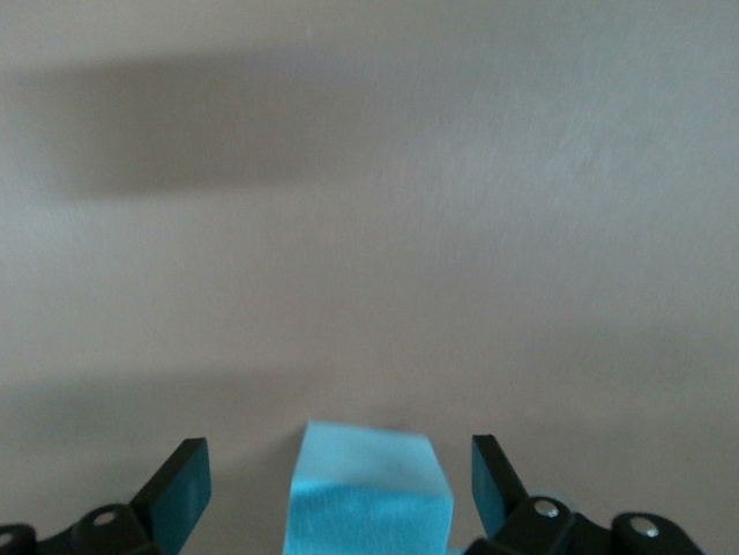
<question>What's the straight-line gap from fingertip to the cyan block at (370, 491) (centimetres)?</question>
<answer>1.9cm</answer>
